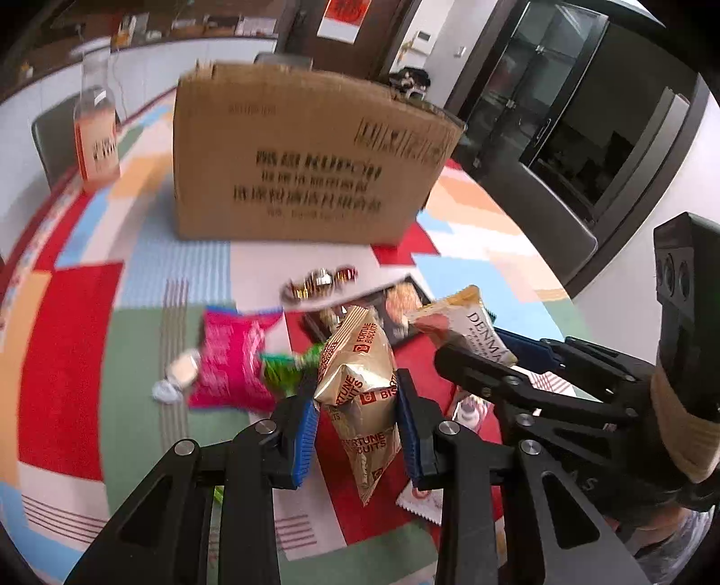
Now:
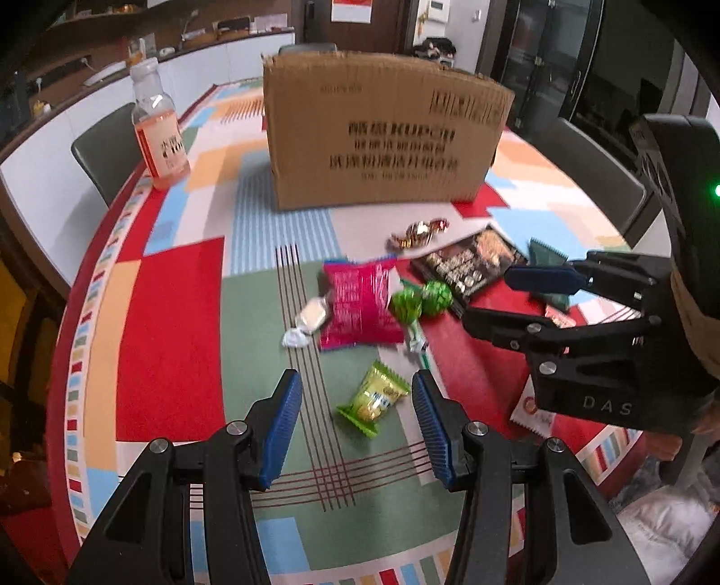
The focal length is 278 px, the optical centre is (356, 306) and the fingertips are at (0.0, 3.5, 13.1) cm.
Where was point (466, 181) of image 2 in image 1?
[389, 224]
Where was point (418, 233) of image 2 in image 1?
[317, 283]
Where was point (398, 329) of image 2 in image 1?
[269, 397]
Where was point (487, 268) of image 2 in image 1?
[391, 330]
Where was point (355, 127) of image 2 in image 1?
[264, 155]
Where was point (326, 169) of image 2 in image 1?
[229, 199]
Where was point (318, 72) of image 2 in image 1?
[230, 88]
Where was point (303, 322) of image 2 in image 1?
[174, 376]
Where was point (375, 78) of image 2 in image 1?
[294, 100]
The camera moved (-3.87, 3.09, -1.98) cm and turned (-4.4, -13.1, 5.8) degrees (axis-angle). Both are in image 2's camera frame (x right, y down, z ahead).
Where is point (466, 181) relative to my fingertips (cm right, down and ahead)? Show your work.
In image 1: (389, 224)
Lens distortion: too large to triangulate
Depth ≈ 27.1 cm
Right of the camera ≈ 12.3 cm
Down from the camera ≈ -14.0 cm
Offset = (right, down, depth) - fingertips = (12.3, -14.0, 27.1) - (0.0, 3.5, 13.1) = (12.3, -17.5, 14.0) cm
Would the fingertips close on that exact spot? no
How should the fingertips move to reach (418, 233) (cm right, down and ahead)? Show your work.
In image 1: (317, 283)
Lens distortion: too large to triangulate
Depth ≈ 23.8 cm
Right of the camera ≈ 5.5 cm
Down from the camera ≈ -6.5 cm
Offset = (right, down, depth) - fingertips = (5.5, -6.5, 23.8) - (0.0, 3.5, 13.1) = (5.5, -10.0, 10.7) cm
Would the fingertips close on that exact spot? no
